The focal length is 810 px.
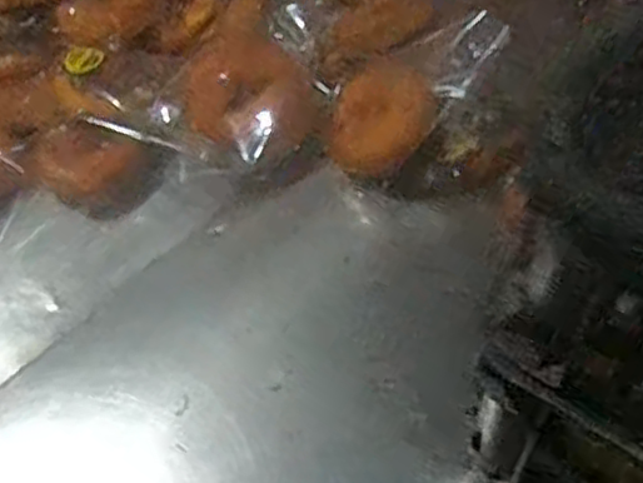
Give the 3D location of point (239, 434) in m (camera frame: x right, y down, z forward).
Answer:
(-0.058, 0.137, 0.572)

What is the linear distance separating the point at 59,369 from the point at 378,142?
1.072ft

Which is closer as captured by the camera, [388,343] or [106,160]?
[388,343]

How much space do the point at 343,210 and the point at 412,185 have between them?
0.062 metres

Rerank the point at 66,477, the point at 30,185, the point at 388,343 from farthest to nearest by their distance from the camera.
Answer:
1. the point at 30,185
2. the point at 388,343
3. the point at 66,477

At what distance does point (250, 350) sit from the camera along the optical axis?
2.005ft

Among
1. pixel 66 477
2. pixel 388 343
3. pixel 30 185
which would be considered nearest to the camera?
pixel 66 477

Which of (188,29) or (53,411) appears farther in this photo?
(188,29)

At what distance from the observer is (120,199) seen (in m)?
0.707

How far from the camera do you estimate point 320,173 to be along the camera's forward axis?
0.740 meters

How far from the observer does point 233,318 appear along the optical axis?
633 millimetres

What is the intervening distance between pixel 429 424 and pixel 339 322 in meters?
0.109

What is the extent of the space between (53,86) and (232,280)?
0.814 feet

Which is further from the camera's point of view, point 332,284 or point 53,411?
point 332,284

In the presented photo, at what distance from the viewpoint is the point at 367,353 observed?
604mm

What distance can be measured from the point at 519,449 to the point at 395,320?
13.7 cm

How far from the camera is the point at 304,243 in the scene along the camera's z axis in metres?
0.690

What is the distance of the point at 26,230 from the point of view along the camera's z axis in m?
0.675

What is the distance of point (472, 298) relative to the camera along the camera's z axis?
1.997ft

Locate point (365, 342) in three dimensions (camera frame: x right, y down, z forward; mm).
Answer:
(33, 75, 610)

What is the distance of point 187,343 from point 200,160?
0.177 metres

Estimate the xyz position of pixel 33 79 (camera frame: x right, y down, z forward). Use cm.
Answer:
(-26.4, -14.9, 73.9)

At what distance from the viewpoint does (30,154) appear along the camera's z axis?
27.89 inches
